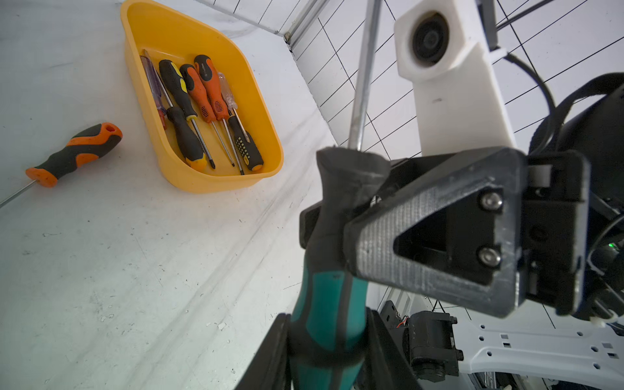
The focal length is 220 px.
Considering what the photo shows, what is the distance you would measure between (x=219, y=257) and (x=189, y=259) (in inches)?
1.38

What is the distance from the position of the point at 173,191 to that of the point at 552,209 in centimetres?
33.6

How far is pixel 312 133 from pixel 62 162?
0.440m

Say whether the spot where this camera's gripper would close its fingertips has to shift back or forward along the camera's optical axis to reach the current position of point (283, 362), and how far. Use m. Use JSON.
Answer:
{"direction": "back", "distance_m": 0.022}

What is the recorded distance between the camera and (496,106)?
0.090 m

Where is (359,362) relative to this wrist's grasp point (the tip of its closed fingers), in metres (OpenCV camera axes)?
(0.013, 0.003, -0.020)

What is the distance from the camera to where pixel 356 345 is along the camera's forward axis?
74 millimetres

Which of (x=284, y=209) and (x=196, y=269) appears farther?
(x=284, y=209)

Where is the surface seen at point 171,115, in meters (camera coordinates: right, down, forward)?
(-0.198, -0.098, 0.287)

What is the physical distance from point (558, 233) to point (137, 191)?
0.343 metres

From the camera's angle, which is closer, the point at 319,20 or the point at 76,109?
the point at 76,109

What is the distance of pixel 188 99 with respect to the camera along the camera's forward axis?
12.15 inches

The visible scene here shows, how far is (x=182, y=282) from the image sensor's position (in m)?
0.247

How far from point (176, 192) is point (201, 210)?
3.5cm

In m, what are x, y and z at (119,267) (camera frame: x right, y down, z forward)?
(-0.199, 0.066, 0.214)

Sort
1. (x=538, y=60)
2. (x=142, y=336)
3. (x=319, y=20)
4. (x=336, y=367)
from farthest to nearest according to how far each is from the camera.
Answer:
(x=319, y=20)
(x=538, y=60)
(x=142, y=336)
(x=336, y=367)

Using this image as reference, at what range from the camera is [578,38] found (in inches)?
16.02

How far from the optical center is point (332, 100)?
0.682 meters

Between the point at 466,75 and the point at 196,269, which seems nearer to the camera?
the point at 466,75

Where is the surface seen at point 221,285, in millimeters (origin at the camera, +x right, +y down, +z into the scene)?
(-128, 106, 276)

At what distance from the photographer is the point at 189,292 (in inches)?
9.81

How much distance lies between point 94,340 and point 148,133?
21.1 cm

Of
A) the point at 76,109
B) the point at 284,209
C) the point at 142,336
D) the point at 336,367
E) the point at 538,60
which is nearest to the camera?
the point at 336,367

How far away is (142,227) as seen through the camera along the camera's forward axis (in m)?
0.239

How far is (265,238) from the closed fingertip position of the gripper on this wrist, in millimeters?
268

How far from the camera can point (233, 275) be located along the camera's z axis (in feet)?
0.954

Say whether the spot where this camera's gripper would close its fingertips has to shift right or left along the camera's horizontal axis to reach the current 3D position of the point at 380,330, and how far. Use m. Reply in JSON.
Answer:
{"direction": "right", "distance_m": 0.020}
